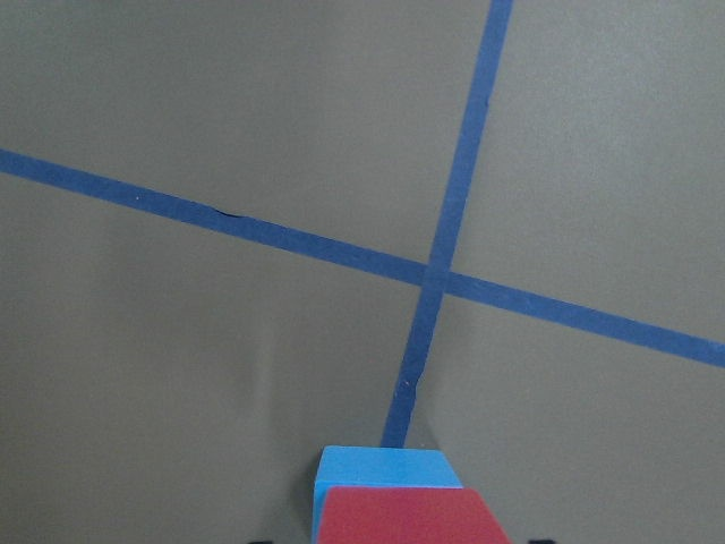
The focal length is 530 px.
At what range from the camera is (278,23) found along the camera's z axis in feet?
0.78

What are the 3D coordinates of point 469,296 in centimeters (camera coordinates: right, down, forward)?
(4.6, 1.0, 22.7)

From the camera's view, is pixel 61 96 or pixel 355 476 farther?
pixel 61 96

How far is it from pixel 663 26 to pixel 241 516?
0.28m

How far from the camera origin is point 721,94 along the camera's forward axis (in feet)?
0.77

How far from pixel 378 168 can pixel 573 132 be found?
88 mm

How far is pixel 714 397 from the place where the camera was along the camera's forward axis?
0.22 meters

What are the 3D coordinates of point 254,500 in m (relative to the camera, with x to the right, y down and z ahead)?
(-0.045, 0.095, 0.221)

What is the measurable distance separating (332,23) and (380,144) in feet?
0.20

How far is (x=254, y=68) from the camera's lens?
23.7cm

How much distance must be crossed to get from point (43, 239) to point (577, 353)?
0.779ft

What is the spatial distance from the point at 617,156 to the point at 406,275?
0.11 metres

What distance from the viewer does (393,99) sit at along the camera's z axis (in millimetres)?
235

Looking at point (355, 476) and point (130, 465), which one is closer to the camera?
point (355, 476)

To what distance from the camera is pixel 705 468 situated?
220 millimetres

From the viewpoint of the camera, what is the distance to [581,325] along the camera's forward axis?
0.23m

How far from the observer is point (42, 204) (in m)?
0.23

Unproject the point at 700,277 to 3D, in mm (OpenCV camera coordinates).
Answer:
(146, 1, 227)

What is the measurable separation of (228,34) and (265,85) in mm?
30

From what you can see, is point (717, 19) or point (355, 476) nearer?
point (355, 476)

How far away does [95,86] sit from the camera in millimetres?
237
